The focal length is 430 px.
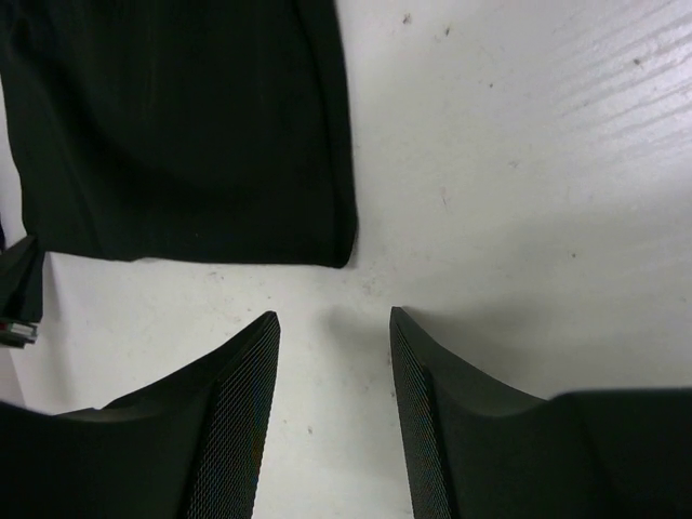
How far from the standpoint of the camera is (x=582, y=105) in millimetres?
102

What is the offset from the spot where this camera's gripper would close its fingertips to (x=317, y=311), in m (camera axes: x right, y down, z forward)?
(-0.008, 0.001, 0.028)

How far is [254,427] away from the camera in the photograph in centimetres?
11.2

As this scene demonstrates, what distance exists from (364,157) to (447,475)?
107mm

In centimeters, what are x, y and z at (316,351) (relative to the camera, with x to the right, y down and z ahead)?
(-1.4, 3.8, 18.3)

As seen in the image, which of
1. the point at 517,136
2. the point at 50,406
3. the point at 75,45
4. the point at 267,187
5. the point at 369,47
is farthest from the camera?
the point at 50,406

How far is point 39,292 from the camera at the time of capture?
15.80 inches

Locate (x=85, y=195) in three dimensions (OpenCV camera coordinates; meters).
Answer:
(-0.164, -0.043, 0.264)

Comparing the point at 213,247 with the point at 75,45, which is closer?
the point at 213,247

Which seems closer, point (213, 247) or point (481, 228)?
point (481, 228)

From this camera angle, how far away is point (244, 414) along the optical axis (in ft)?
0.334

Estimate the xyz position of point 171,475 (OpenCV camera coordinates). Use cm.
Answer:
(-2.6, 3.1, 6.2)

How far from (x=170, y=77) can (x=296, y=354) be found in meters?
0.147

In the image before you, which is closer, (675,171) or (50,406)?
(675,171)

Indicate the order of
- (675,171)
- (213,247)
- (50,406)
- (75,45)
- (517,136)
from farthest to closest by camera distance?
(50,406) → (75,45) → (213,247) → (517,136) → (675,171)

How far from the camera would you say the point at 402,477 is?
6.45 inches

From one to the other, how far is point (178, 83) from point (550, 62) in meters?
0.167

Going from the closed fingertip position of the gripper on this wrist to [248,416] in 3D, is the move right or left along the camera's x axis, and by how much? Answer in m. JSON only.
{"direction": "left", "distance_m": 0.020}

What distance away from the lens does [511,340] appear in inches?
4.92

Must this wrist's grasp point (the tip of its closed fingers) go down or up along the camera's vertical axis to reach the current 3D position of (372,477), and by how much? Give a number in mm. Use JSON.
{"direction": "down", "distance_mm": 69}

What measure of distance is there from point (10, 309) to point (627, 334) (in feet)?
1.526

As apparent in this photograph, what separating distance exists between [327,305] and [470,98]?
0.307 feet

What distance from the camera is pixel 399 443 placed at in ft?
0.529

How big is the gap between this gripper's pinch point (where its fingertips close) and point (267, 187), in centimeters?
6.2

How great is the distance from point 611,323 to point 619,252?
18mm

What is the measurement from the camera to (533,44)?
0.107m

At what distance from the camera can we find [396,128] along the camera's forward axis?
13.7 centimetres
